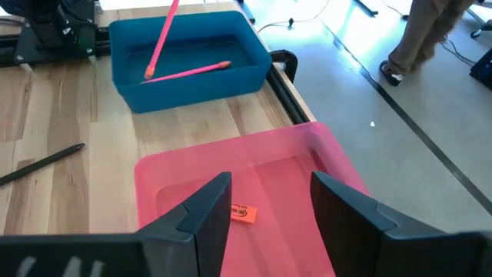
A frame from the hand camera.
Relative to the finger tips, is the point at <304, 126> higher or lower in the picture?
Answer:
The point at <304, 126> is higher in the picture.
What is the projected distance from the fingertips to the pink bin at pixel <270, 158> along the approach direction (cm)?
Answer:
Something like 25.3 cm.
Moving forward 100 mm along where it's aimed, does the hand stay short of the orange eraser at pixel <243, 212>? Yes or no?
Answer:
Yes
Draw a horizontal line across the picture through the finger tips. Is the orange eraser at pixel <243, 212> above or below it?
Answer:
The orange eraser at pixel <243, 212> appears below the finger tips in the picture.
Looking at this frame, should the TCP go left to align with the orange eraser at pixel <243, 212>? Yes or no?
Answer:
Yes
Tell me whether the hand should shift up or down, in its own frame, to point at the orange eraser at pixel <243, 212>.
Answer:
It's down.
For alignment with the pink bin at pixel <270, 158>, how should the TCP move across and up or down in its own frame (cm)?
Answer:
Move the gripper 1.9 cm right and 10.8 cm down.
